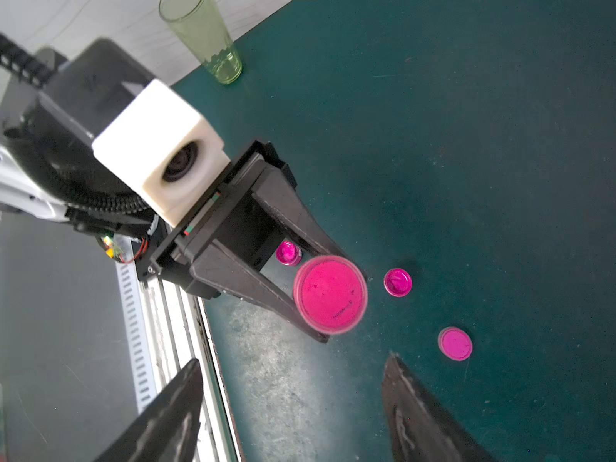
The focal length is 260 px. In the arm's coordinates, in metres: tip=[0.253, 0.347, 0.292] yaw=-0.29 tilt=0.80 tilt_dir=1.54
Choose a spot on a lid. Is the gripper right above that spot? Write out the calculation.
Lid: pixel (330, 293)
Where the gripper would land: (341, 328)
Offset right in the picture ≈ 0.014 m, ignoring height (the point only appears left of the landing spot because of the viewpoint)
Offset up in the picture ≈ 0.027 m
Picture right, in the arm's axes = (cos(yaw), sin(yaw)) = (cos(-0.29), sin(-0.29)) = (0.958, -0.286)
Picture up, in the arm's axes = (-sin(yaw), cos(yaw)) = (0.286, 0.958)
Move = offset right × picture right + offset up × picture up = 0.014 × (0.958, -0.286) + 0.027 × (0.286, 0.958) = (0.021, 0.022) m
Target = tip + move = (0.253, 0.347) + (0.021, 0.022) = (0.274, 0.369) m
Length of the move = √(0.021² + 0.022²) = 0.030 m
Lined up (within 0.02 m)? 0.030 ≥ 0.02, so no
